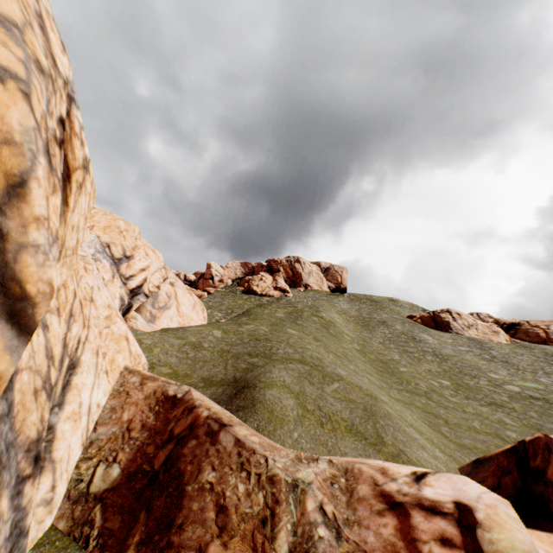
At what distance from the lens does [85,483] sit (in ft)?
23.7

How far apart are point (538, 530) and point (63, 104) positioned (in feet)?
47.3

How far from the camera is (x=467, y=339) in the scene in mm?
45938

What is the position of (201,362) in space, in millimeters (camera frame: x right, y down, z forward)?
(-4234, 4871, 15664)

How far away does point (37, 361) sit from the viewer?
5.40 meters

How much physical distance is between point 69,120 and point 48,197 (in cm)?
307

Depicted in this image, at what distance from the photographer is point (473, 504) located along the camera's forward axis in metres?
5.42

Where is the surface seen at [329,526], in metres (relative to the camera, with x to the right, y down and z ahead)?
(1.06, 4.97, 5.50)

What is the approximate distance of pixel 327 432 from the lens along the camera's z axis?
9.99 meters

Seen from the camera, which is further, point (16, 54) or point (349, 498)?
point (349, 498)

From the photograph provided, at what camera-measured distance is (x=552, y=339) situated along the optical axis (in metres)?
46.3

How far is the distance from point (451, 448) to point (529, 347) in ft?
139

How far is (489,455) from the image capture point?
9938 mm

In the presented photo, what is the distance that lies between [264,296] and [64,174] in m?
62.3

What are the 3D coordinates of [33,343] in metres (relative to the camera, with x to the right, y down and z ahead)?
(-4.66, 1.28, 5.30)

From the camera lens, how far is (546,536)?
6.78 m

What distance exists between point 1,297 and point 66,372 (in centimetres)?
563

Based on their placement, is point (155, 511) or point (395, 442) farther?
point (395, 442)

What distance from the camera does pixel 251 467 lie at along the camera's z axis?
6.53 metres

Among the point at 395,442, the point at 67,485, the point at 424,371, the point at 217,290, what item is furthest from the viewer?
the point at 217,290

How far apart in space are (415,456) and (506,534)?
17.6ft

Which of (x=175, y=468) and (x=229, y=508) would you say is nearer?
(x=229, y=508)

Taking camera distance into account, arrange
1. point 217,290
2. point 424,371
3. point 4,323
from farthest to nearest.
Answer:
point 217,290
point 424,371
point 4,323
